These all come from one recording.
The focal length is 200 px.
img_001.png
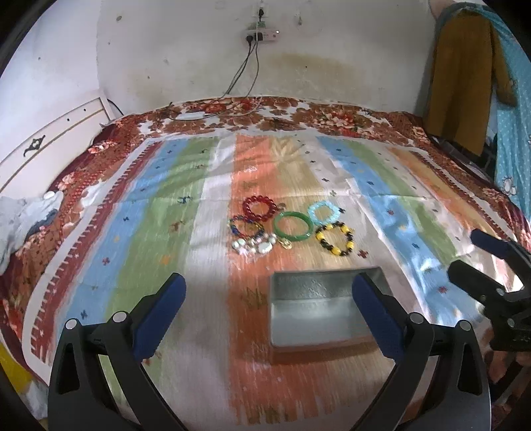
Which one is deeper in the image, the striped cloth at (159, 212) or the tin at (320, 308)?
the striped cloth

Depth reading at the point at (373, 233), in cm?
36.4 cm

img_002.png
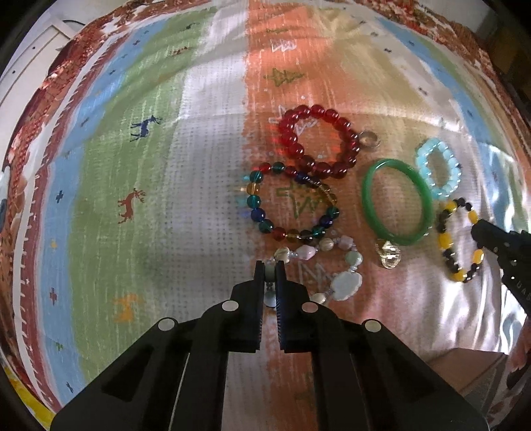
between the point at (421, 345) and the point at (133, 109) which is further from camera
the point at (133, 109)

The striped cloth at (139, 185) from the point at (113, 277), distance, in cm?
7.8 cm

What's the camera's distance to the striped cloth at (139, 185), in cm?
14.2 cm

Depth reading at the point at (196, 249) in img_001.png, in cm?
31.7 cm

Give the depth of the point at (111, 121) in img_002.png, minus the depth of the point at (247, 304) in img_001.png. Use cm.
-9.2 cm

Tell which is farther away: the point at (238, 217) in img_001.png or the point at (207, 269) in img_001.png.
the point at (238, 217) in img_001.png

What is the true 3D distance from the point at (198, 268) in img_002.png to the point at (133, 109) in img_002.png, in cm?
18.7 cm

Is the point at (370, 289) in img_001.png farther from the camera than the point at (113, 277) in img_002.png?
no

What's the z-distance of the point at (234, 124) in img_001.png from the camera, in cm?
81.1 cm

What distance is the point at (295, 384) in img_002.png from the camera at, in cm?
10.6 cm

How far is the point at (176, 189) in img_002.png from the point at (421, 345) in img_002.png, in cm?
23.8 cm

